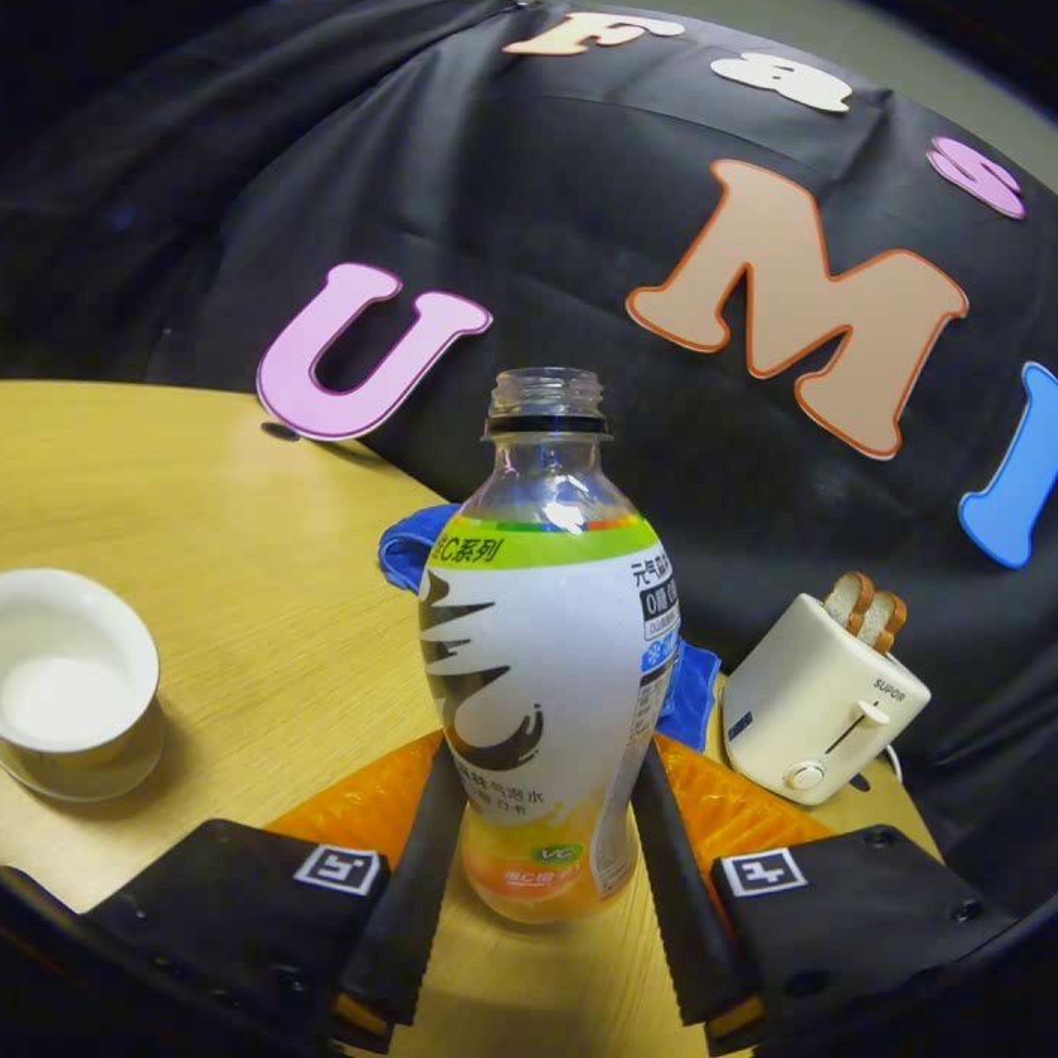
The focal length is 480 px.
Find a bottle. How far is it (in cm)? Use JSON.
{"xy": [550, 614], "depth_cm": 8.9}
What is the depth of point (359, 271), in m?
0.582
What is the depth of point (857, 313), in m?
0.436
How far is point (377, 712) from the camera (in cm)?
24.5
